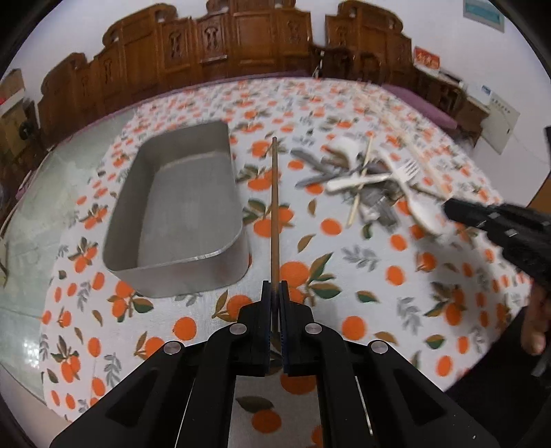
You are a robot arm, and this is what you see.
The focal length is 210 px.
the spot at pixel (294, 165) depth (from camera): 26.6 cm
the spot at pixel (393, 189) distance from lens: 23.4 cm
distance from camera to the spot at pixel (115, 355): 12.8 cm
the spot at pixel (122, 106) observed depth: 89.9 cm
